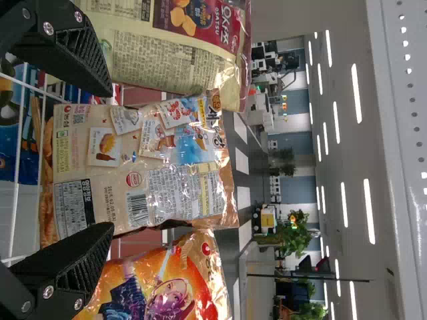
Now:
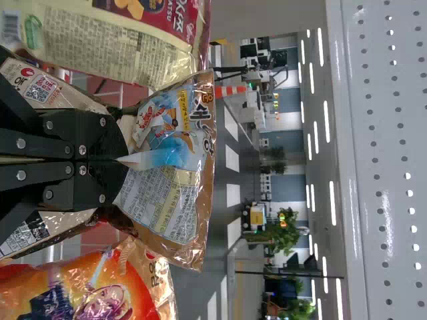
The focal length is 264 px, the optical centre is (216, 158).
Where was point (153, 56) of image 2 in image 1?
[204, 68]
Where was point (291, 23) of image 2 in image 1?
[302, 26]
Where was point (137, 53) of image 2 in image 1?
[191, 66]
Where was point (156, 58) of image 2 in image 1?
[207, 70]
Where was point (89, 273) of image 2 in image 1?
[156, 267]
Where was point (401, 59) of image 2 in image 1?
out of view
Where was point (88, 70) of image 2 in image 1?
[147, 84]
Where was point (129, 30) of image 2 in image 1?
[184, 46]
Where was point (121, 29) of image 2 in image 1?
[177, 45]
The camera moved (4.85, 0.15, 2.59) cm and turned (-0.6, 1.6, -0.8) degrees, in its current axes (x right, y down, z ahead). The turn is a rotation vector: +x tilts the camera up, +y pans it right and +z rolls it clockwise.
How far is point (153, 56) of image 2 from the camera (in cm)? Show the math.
Match in image 1: (204, 68)
Lens distortion: small
Corrected for the turn = (204, 68) rotated by (0.6, -1.6, 0.8) degrees = (198, 65)
Shift in x = 198 - 153 = 45 px
Pixels from centre = 198 - 216 = -18 px
Depth = (focal length * move right - pixels from centre * move ahead) / shift = (264 * 4.85 - (-18) * 2.59) / 45 = (1280.4 - (-46.62)) / 45 = 1327.02 / 45 = 29.5 cm
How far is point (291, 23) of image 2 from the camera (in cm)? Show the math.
Match in image 1: (302, 26)
Lens distortion: small
Corrected for the turn = (302, 26) rotated by (0.6, -1.6, 0.8) degrees = (296, 25)
Shift in x = 296 - 291 = 5 px, too small to triangulate
Depth ~ 199.1 cm
